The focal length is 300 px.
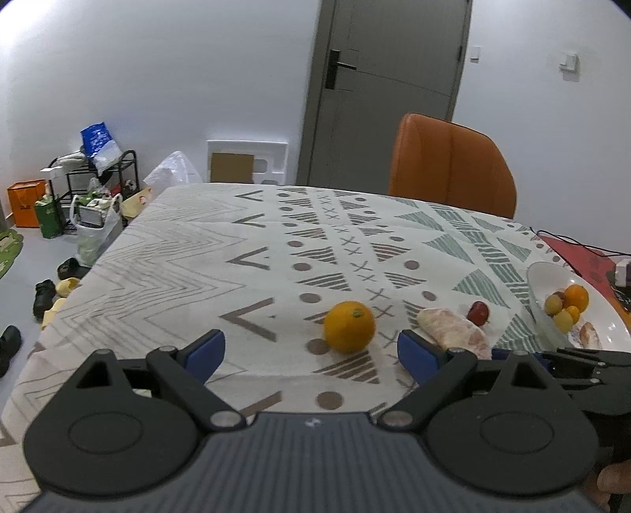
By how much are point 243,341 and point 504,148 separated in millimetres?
1442

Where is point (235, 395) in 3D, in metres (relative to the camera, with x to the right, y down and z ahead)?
(-0.049, 0.085, 0.169)

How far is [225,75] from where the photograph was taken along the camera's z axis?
50.60 inches

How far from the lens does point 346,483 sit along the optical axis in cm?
4.1

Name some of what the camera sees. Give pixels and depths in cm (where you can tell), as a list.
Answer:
- plate [532,284]
- orange chair [450,166]: 75.2 cm

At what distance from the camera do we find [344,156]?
1.614 meters

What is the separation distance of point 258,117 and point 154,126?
61.5 centimetres

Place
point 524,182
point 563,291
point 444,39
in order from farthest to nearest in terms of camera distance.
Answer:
point 444,39, point 524,182, point 563,291

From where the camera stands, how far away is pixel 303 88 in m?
1.378

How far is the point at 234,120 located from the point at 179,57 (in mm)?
513

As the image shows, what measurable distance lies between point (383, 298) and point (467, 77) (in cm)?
173.3

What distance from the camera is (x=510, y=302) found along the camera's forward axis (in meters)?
0.288

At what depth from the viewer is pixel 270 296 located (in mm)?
244

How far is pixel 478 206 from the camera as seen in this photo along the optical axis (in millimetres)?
790

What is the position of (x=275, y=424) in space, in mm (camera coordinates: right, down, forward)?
(-8, 35, 57)

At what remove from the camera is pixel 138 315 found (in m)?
0.204

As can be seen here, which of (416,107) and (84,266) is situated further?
(416,107)

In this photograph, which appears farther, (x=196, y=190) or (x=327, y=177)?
(x=327, y=177)
